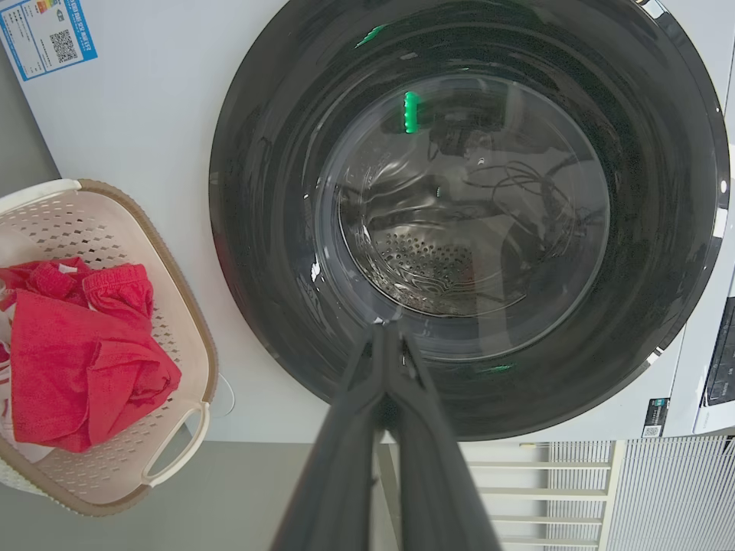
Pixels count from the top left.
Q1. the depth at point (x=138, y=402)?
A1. About 35.4 cm

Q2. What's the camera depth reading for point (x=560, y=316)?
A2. About 35.7 cm

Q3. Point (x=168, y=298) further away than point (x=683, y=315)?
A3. Yes

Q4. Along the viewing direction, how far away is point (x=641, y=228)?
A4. About 29.0 cm

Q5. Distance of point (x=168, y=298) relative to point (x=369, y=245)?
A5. About 23.6 cm

